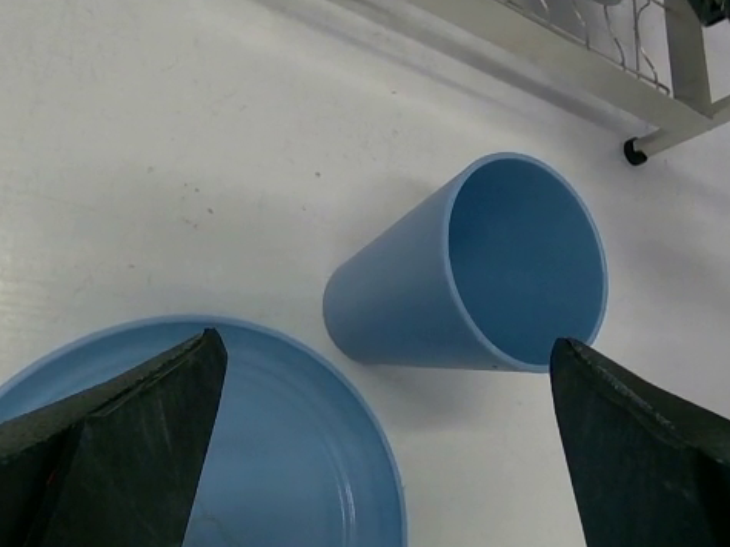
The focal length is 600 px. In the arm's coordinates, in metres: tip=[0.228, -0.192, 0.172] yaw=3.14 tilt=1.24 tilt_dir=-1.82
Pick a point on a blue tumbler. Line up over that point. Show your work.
Blue tumbler: at (492, 272)
Where the gripper would land: (195, 391)
Offset right in the picture ≈ 0.119 m
Offset up in the picture ≈ 0.061 m
Picture right, in the arm's axes = (cos(yaw), sin(yaw)) = (cos(3.14), sin(3.14)) = (-1.000, 0.002)
Picture up, in the arm's axes = (-sin(yaw), cos(yaw)) = (-0.002, -1.000)
Move = offset right × picture right + offset up × picture up = 0.119 × (-1.000, 0.002) + 0.061 × (-0.002, -1.000) = (-0.119, -0.061) m
Target = tip + move = (0.228, -0.192) + (-0.119, -0.061) = (0.109, -0.253) m
Length of the move = √((-0.119)² + (-0.061)²) = 0.134 m
Already lined up (within 0.02 m)? 0.134 ≥ 0.02, so no
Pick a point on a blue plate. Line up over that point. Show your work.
Blue plate: at (294, 544)
Where the gripper would land: (195, 391)
Offset right in the picture ≈ 0.051 m
Offset up in the picture ≈ -0.069 m
Picture right, in the arm's axes = (cos(yaw), sin(yaw)) = (cos(3.14), sin(3.14)) = (-1.000, 0.002)
Picture up, in the arm's axes = (-sin(yaw), cos(yaw)) = (-0.002, -1.000)
Move = offset right × picture right + offset up × picture up = 0.051 × (-1.000, 0.002) + (-0.069) × (-0.002, -1.000) = (-0.051, 0.069) m
Target = tip + move = (0.228, -0.192) + (-0.051, 0.069) = (0.177, -0.123) m
Length of the move = √((-0.051)² + 0.069²) = 0.086 m
Already lined up (within 0.02 m)? 0.086 ≥ 0.02, so no
